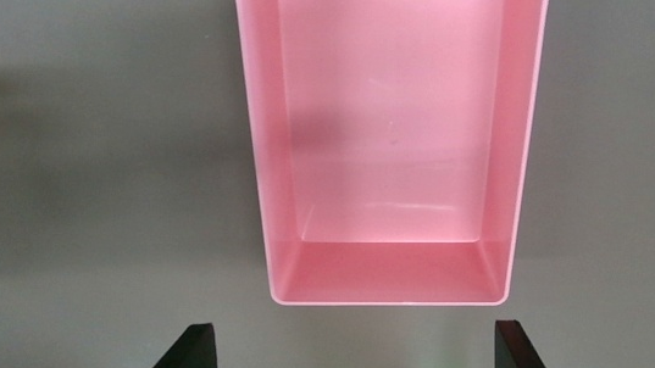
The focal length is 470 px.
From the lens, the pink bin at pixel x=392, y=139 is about 51.4 centimetres away.
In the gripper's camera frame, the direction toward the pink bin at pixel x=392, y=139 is up.
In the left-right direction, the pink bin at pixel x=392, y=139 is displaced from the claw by 2.0 centimetres to the right.
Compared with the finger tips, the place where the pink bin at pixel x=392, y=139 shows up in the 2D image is higher.
